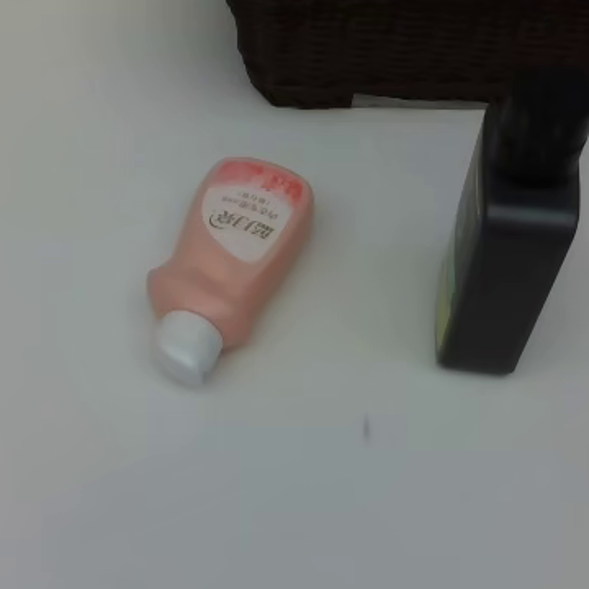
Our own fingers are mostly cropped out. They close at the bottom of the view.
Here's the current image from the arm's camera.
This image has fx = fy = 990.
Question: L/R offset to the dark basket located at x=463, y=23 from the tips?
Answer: 9.7 cm to the right

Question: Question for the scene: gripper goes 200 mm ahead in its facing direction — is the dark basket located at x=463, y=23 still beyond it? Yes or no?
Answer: Yes

